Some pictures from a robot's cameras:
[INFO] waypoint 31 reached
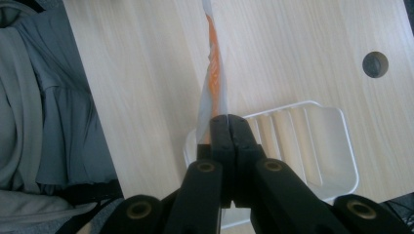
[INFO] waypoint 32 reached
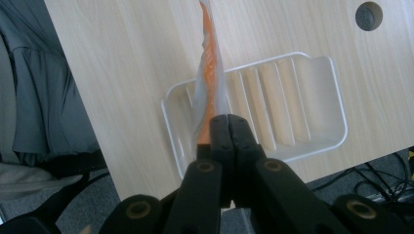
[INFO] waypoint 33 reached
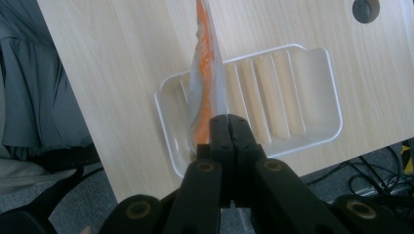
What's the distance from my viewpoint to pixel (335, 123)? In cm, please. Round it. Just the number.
29
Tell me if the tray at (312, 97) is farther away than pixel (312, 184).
Nope
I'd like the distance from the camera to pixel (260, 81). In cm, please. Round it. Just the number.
33
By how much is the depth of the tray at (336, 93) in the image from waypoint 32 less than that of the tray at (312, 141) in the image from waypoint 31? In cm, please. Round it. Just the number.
5
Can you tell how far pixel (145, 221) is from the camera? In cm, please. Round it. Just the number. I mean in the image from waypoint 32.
5
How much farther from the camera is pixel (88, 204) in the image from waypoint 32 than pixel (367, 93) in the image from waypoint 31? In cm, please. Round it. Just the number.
58
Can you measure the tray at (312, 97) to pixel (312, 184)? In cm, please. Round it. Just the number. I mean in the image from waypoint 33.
88
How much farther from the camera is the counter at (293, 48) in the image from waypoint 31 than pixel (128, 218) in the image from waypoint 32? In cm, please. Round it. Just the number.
33
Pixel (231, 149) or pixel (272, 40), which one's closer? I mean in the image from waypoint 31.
pixel (231, 149)
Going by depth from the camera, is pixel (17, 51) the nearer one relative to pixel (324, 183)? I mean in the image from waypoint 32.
Yep
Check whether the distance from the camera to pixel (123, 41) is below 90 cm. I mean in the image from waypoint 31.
Yep
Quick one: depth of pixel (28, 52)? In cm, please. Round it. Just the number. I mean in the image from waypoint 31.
42
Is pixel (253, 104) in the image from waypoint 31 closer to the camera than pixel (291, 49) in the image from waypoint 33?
Nope
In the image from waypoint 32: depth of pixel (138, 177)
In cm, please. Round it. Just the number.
36
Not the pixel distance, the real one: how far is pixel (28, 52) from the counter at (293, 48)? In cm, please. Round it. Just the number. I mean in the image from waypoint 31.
51
